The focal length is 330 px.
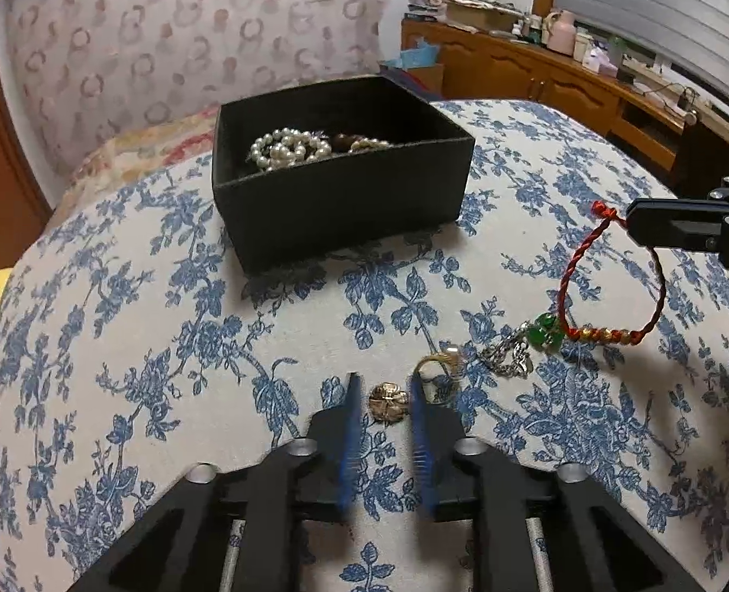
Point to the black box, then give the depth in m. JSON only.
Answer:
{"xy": [354, 213], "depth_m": 0.162}

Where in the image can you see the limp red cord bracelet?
[612, 306]

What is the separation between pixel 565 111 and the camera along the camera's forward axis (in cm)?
104.1

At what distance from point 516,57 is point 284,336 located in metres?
1.630

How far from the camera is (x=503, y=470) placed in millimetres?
66

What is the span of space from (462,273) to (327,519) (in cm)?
13.5

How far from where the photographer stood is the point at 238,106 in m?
0.200

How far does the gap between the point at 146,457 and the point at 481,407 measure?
0.146 meters

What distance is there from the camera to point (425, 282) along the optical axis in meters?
0.165

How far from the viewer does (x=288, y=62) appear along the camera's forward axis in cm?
159.6

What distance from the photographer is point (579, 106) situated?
3.170 ft

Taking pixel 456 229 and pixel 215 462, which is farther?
pixel 456 229

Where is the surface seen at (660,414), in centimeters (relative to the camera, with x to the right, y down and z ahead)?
(14.9, 6.0, 11.0)

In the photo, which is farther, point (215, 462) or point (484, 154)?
point (484, 154)

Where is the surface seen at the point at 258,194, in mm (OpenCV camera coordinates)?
(-46, -43, 134)

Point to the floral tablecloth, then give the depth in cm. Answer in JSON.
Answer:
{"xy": [132, 311], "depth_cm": 15.8}

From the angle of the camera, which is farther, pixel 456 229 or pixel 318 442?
pixel 456 229

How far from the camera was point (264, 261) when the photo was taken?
0.165 metres

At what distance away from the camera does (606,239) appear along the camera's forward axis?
0.186m

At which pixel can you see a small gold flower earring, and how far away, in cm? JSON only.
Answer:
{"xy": [388, 403], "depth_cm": 12.4}

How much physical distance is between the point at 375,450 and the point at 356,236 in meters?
0.108
